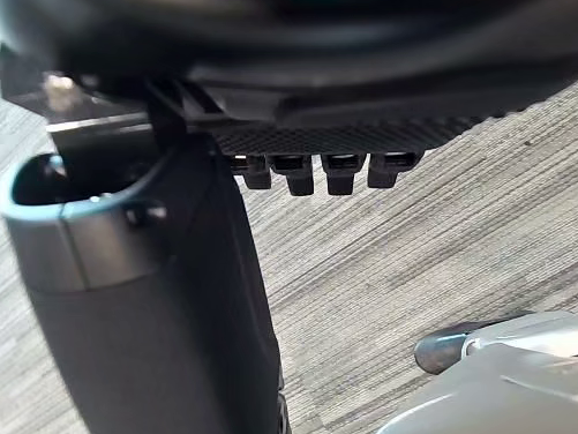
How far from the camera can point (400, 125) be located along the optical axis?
2.70 inches

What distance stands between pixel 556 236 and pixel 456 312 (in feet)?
0.625

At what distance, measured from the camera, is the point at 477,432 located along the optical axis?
10.1 cm

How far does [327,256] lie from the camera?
0.648 meters

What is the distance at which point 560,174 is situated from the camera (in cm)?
53.5

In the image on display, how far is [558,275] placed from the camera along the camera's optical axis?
1.675 feet

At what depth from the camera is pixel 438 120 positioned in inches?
2.55

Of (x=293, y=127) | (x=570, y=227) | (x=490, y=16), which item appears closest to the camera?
(x=490, y=16)

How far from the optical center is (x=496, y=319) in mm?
525

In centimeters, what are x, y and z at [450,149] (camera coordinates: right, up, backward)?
(28.0, 11.6, -60.0)

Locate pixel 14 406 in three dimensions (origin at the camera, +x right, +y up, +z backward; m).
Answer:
(-0.702, -0.486, -0.880)

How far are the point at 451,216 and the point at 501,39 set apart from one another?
23.32 inches

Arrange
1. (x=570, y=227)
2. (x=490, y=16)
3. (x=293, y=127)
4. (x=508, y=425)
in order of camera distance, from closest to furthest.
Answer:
(x=490, y=16) < (x=293, y=127) < (x=508, y=425) < (x=570, y=227)

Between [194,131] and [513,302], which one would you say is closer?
[194,131]

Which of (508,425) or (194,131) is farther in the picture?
(508,425)

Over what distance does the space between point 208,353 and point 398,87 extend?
0.155 feet

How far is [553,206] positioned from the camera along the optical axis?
20.88 inches

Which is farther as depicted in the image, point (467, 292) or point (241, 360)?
point (467, 292)

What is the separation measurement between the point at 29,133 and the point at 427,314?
1.187 meters

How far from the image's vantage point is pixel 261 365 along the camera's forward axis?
0.206 feet

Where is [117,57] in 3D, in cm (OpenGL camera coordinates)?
(-2.1, 2.0, -4.6)

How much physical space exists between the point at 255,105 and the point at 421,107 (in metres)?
0.026
